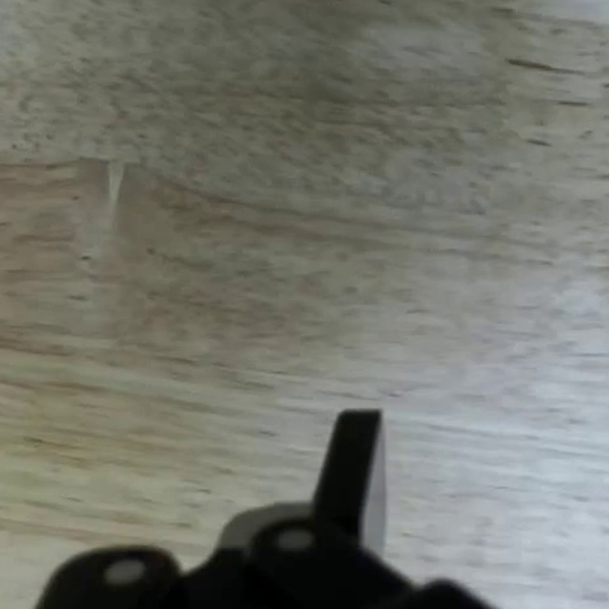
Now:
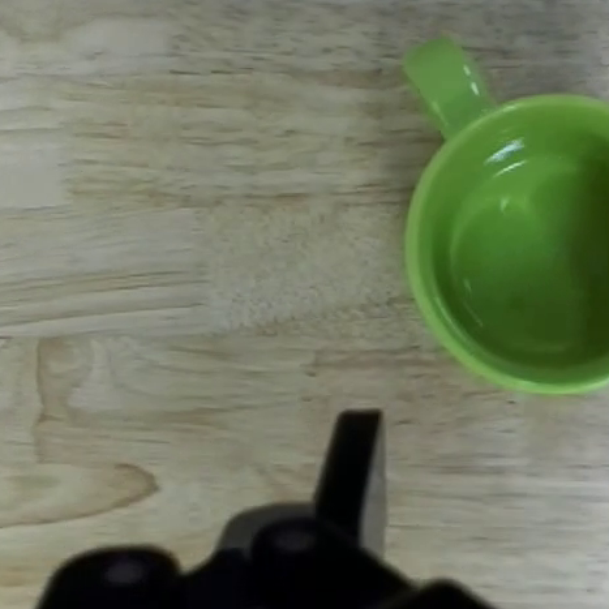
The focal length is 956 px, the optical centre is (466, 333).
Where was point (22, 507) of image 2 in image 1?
out of view
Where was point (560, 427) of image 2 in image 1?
[156, 301]
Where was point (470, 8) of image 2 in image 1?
out of view
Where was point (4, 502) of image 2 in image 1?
out of view
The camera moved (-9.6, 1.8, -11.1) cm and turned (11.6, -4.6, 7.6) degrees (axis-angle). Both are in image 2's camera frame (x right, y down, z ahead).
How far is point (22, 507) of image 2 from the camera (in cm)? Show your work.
In image 1: out of view, so can't triangulate
Estimated depth ~ 38.6 cm
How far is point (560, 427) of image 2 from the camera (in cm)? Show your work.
In image 1: (156, 301)
Lens distortion: small
With the camera's turn undone = (156, 301) rotated by (-11.6, 4.6, -7.6) degrees = (245, 531)
Disparity in x = 245 - 560 = -315 px
Pixels from centre = 245 - 466 = -221 px
Depth = (focal length * move right - pixels from centre * move ahead) / disparity = (956 * (-9.6) - (-221) * (-11.1)) / (-315) = (-9177.6 - 2453.1) / (-315) = -11630.7 / (-315) = 36.9 cm
